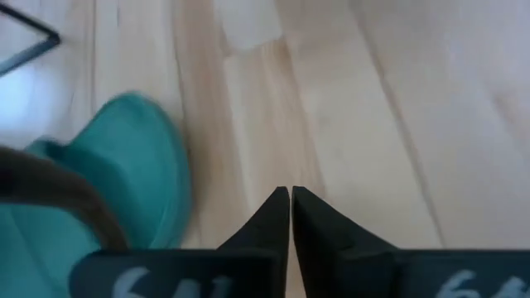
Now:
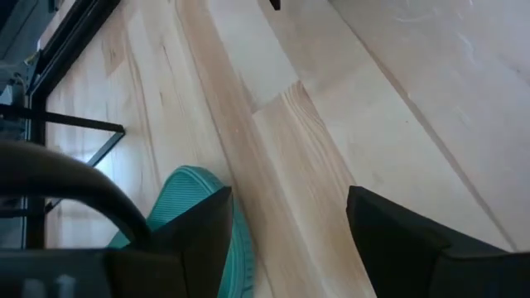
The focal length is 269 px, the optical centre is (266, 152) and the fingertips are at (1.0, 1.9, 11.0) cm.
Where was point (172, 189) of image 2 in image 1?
[110, 115]
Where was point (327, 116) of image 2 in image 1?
[303, 81]
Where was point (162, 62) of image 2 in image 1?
out of view
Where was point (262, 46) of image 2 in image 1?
out of view
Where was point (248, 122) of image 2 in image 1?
[216, 66]
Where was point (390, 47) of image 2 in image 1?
[382, 27]
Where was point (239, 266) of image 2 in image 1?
[174, 205]
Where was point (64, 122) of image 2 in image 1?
out of view
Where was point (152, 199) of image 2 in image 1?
[81, 124]
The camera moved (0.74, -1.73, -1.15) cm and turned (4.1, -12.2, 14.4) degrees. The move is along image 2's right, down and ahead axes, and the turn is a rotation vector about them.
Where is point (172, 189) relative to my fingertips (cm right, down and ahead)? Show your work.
In image 1: (110, 115)
Lens distortion: small
Without the rotation = (110, 115) rotated by (-4.1, 12.2, -14.4) degrees = (177, 166)
Disparity in y = 166 − 189 = -23 px
Pixels from centre = 166 − 152 = 14 px
Depth = (focal length × move down − pixels from centre × move ahead) ÷ disparity = (269 × (-1.73) − 14 × (-1.15)) ÷ (-23) = (-465.37 − (-16.1)) ÷ (-23) = -449.27 ÷ (-23) = 19.5 cm
Right of the camera = (x − centre x) × depth ÷ focal length = (172 − 266) × 19.5 ÷ 269 = -6.8 cm
Down from the camera = (y − centre y) × depth ÷ focal length = (189 − 152) × 19.5 ÷ 269 = 2.7 cm
Offset = (right, down, depth) − fingertips = (-6.8, 2.7, 19.5) − (1.0, 1.9, 11.0) = (-7.8, 0.8, 8.5) cm
If I closed now, would that point be between the fingertips? no
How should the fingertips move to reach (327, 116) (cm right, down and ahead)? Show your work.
In image 1: (303, 81)
Lens distortion: small
Without the rotation = (303, 81) rotated by (-4.1, 12.2, -14.4) degrees = (345, 84)
Disparity in y = 84 − 116 = -32 px
Pixels from centre = 84 − 152 = -68 px
Depth = (focal length × move down − pixels from centre × move ahead) ÷ disparity = (269 × (-1.73) − (-68) × (-1.15)) ÷ (-32) = (-465.37 − 78.2) ÷ (-32) = -543.57 ÷ (-32) = 17.0 cm
Right of the camera = (x − centre x) × depth ÷ focal length = (327 − 266) × 17.0 ÷ 269 = 3.9 cm
Down from the camera = (y − centre y) × depth ÷ focal length = (116 − 152) × 17.0 ÷ 269 = -2.3 cm
Offset = (right, down, depth) − fingertips = (3.9, -2.3, 17.0) − (1.0, 1.9, 11.0) = (2.9, -4.2, 6.0) cm
If I closed now, would that point be between the fingertips? no
